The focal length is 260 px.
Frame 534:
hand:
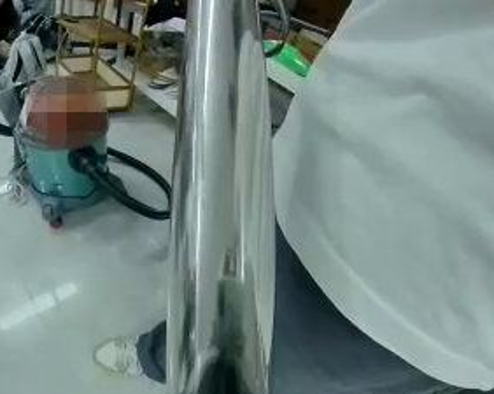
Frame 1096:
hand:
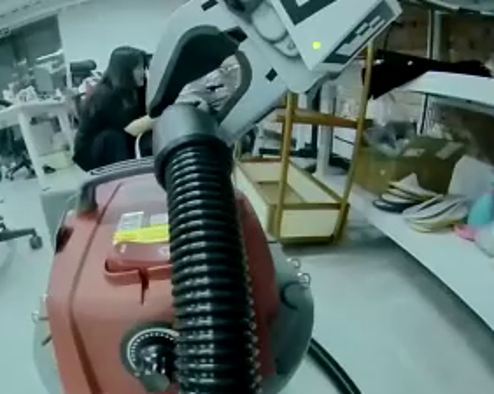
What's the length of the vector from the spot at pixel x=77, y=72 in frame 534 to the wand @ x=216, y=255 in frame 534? Approximately 7.2 ft.
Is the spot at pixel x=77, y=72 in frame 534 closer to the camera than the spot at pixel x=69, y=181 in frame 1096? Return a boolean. True
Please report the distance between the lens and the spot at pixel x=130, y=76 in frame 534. Approximately 5.2 ft.
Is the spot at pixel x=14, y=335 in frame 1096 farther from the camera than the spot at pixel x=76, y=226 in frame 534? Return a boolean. False
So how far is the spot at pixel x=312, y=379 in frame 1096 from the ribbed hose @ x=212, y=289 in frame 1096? Approximately 1.7 ft.
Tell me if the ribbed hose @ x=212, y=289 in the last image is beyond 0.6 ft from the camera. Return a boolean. False
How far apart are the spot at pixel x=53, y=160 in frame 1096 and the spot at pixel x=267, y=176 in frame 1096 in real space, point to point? Approximately 8.8 ft.
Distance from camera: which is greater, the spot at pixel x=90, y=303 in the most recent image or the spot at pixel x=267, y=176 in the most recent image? The spot at pixel x=267, y=176 in the most recent image.
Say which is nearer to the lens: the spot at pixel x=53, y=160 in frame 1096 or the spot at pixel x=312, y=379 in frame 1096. The spot at pixel x=312, y=379 in frame 1096.
